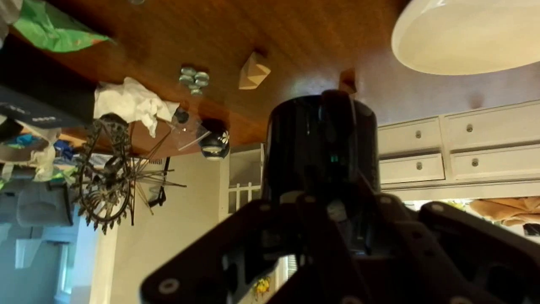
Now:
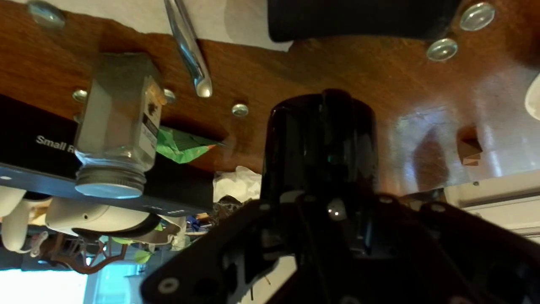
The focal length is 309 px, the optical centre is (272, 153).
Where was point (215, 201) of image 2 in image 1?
[96, 117]
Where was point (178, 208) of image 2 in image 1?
[48, 114]
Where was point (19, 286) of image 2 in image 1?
out of view
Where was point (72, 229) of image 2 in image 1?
out of view
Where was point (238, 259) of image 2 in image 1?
on the gripper
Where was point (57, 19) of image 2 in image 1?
out of view
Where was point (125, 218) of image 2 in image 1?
out of view
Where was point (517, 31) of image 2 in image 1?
out of view
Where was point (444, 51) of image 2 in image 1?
out of view
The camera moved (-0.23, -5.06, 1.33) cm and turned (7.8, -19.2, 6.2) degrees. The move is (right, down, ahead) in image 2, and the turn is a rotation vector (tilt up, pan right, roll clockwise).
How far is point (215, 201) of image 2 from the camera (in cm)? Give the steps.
Match in image 1: (96, 117)
Lens distortion: small
Corrected for the turn = (96, 117) rotated by (-7.8, 19.2, -6.2) degrees = (215, 173)
Shift in y = 173 - 201 = -28 px
Pixels from centre = 173 - 153 = 20 px
Depth = (focal length * move down - pixels from centre * move ahead) / shift = (309 * (-5.06) - 20 * 1.33) / (-28) = (-1563.54 - 26.6) / (-28) = -1590.14 / (-28) = 56.8 cm
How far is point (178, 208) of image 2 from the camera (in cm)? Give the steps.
Match in image 1: (48, 114)
Lens distortion: small
Corrected for the turn = (48, 114) rotated by (-7.8, 19.2, -6.2) degrees = (179, 175)
Shift in y = 175 - 208 = -33 px
Pixels from centre = 175 - 153 = 22 px
Depth = (focal length * move down - pixels from centre * move ahead) / shift = (309 * (-5.06) - 22 * 1.33) / (-33) = (-1563.54 - 29.26) / (-33) = -1592.8 / (-33) = 48.3 cm
